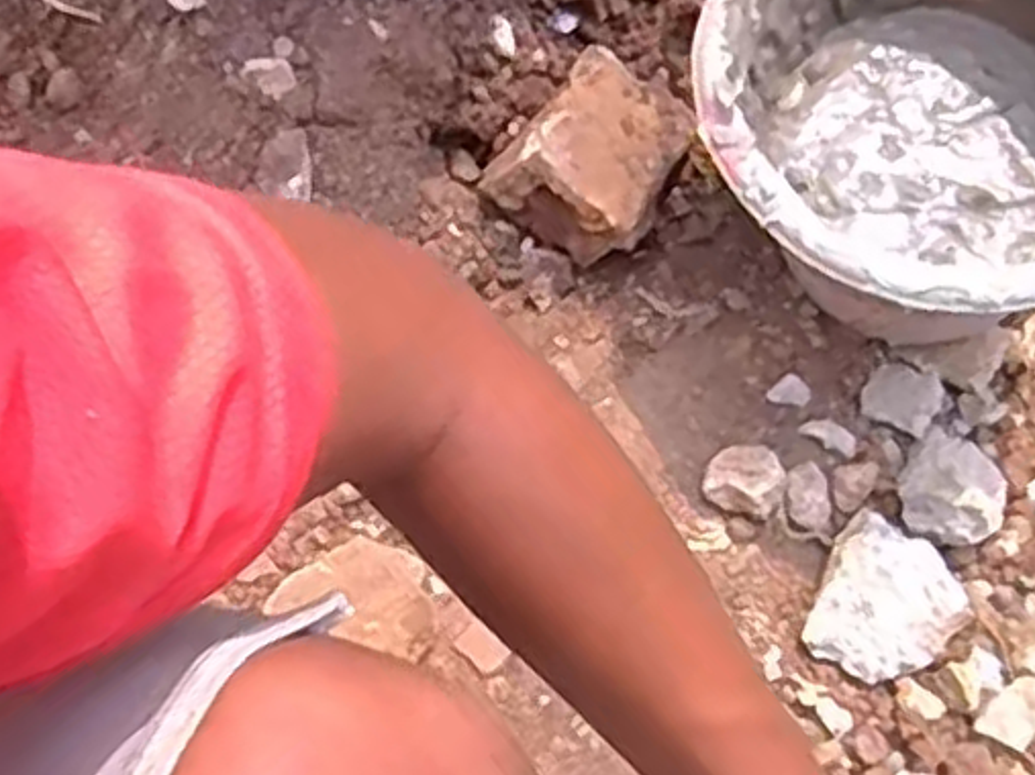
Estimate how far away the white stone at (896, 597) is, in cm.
73.4
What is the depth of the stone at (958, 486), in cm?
75.3
